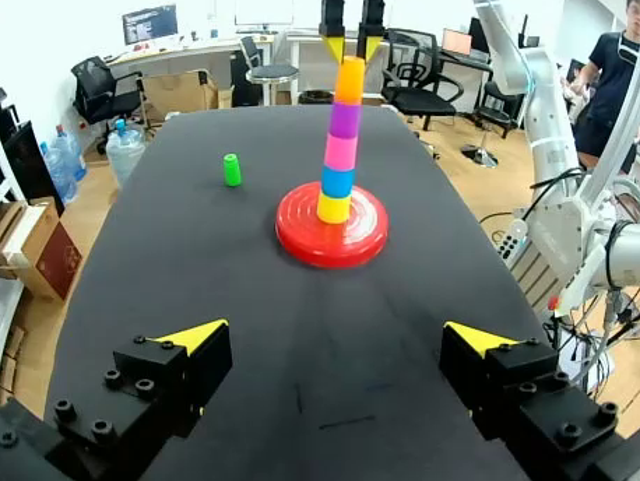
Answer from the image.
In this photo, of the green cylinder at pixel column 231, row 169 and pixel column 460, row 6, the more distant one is pixel column 460, row 6.
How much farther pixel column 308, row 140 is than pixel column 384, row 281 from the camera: 0.30 m.
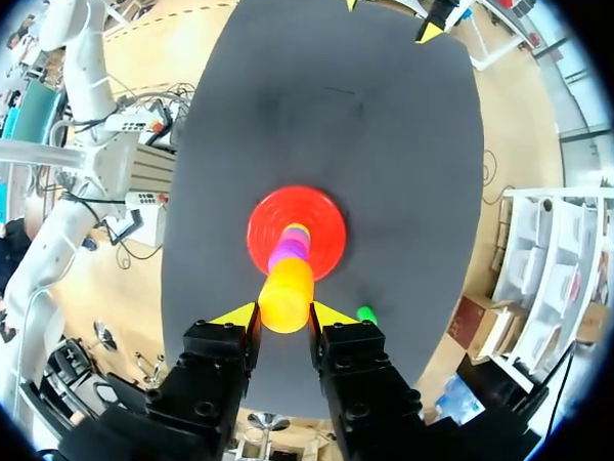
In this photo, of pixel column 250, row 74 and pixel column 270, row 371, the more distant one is pixel column 270, row 371.
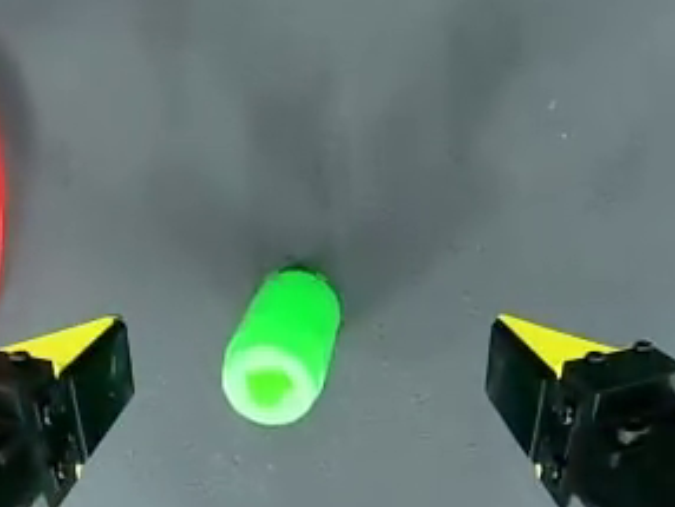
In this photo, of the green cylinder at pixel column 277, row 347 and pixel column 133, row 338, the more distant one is pixel column 133, row 338.
